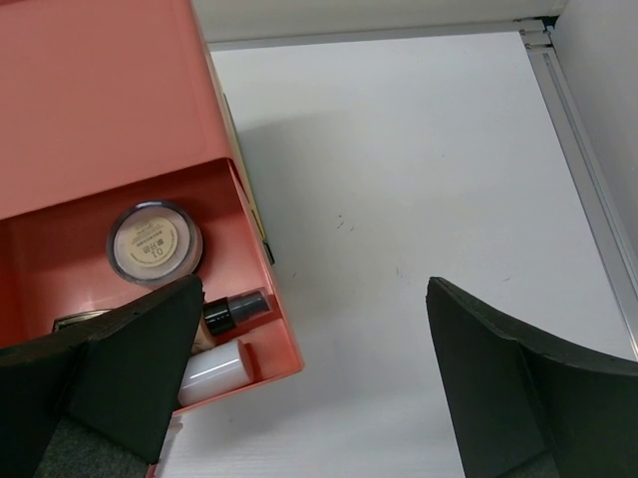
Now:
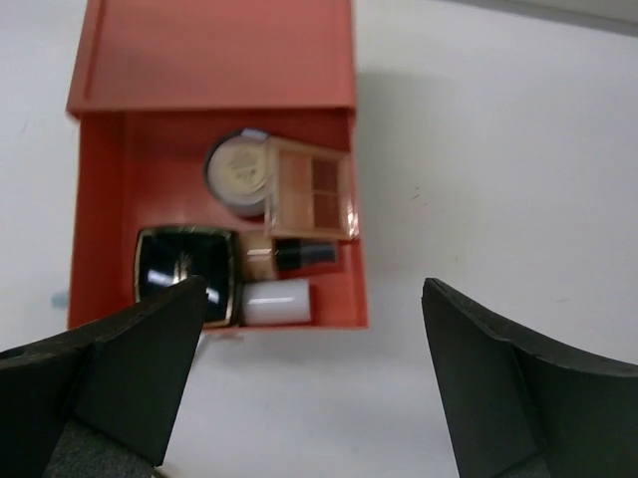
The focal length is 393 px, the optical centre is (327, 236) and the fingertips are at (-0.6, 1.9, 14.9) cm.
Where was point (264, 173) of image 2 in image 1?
[172, 239]
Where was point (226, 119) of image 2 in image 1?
[122, 198]
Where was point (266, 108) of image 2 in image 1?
[149, 175]
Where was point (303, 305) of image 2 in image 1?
[240, 367]
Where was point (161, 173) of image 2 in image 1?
[63, 272]
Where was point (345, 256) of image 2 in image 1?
[275, 301]
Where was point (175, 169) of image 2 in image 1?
[79, 262]
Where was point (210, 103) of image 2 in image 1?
[90, 185]
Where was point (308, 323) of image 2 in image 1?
[249, 382]
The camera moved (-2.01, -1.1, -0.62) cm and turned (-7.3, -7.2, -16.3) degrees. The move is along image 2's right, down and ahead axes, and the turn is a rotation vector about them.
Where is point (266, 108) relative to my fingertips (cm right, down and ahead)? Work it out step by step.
In image 1: (149, 175)
Lens distortion: small
Corrected for the turn = (149, 175) rotated by (7.3, 7.2, 16.3) degrees = (231, 86)
Parallax in x = 231 - 266 = -35 px
Pixels from centre = 231 - 327 = -96 px
Depth = (focal length × move right - pixels from centre × move ahead) / parallax = (393 × (-2.01) - (-96) × (-0.62)) / (-35) = (-789.93 - 59.52) / (-35) = -849.45 / (-35) = 24.3 cm
Right of the camera = (x - centre x) × depth / focal length = (266 - 327) × 24.3 / 393 = -3.8 cm
Down from the camera = (y - centre y) × depth / focal length = (108 - 236) × 24.3 / 393 = -7.9 cm
Offset = (right, down, depth) - fingertips = (-3.8, -7.9, 24.3) - (-0.6, 1.9, 14.9) = (-3.2, -9.8, 9.4) cm
Between the fingers? no
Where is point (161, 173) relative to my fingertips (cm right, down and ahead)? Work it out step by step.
In image 1: (63, 272)
Lens distortion: small, but there's too little parallax to triangulate reliably
Depth by eye ≈ 30.9 cm
Right of the camera ≈ -13.2 cm
Down from the camera ≈ -5.0 cm
Offset = (right, down, depth) - fingertips = (-13.2, -5.0, 30.9) - (-0.6, 1.9, 14.9) = (-12.6, -6.9, 16.0) cm
Between the fingers? no
